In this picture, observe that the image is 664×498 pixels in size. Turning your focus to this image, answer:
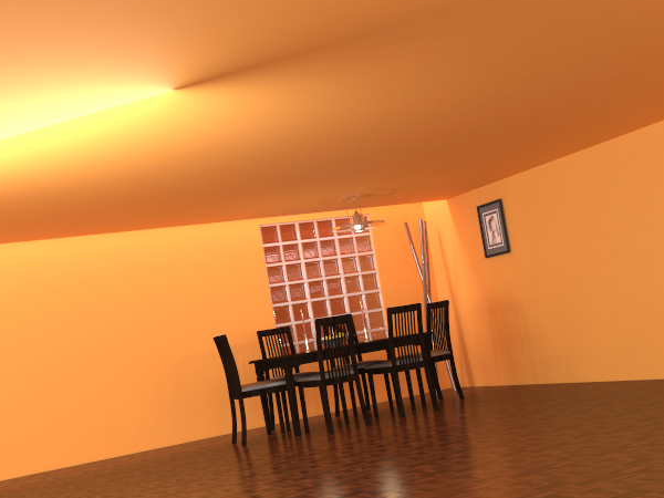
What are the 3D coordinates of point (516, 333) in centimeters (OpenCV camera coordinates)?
(155, 71, 815)

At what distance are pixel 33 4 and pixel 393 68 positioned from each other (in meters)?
1.66

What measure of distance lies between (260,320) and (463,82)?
14.3 ft

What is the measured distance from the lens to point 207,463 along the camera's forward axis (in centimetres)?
623

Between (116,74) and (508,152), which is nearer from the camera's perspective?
(116,74)

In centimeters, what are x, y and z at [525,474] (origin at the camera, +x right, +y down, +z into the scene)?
(77, 90, 386)

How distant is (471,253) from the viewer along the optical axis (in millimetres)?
8630

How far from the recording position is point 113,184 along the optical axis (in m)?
5.64

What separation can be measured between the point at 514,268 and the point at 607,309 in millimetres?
1141

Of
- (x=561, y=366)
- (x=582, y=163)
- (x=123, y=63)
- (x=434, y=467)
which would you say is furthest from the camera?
(x=561, y=366)

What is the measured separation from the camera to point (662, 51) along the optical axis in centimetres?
449

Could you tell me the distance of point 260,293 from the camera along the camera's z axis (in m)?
8.49

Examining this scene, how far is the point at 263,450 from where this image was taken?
6.38m

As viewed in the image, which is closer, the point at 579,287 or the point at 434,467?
the point at 434,467

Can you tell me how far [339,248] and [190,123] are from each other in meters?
4.49

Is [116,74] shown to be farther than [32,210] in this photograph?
No

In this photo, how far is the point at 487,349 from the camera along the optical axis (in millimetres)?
8566

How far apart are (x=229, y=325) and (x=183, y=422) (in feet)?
2.91

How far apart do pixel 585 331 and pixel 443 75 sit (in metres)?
3.62

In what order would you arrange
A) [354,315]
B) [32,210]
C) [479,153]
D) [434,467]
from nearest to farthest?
[434,467] < [32,210] < [479,153] < [354,315]

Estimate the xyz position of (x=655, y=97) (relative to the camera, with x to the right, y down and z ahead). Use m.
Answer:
(1.86, -0.87, 5.59)

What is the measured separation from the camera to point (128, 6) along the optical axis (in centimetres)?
292

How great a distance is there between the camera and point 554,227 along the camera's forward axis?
7544 millimetres
